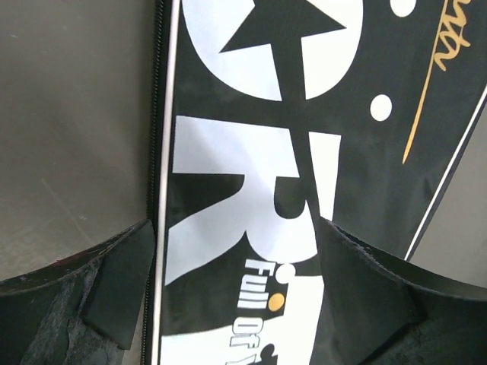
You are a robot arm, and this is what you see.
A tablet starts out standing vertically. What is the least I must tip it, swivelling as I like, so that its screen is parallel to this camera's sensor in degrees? Roughly 74°.
